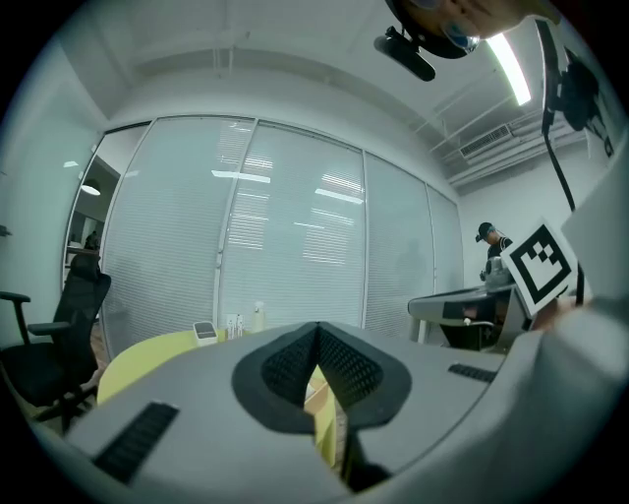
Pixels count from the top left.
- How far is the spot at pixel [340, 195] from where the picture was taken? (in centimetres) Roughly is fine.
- 98 centimetres.
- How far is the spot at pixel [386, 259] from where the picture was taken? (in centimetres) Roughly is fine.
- 108 centimetres.
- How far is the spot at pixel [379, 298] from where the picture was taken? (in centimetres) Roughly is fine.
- 103 centimetres.
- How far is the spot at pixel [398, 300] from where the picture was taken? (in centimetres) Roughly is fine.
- 109 centimetres.
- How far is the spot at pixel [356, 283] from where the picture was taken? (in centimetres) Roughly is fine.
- 96 centimetres.
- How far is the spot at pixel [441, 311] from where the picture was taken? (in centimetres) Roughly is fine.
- 13 centimetres.
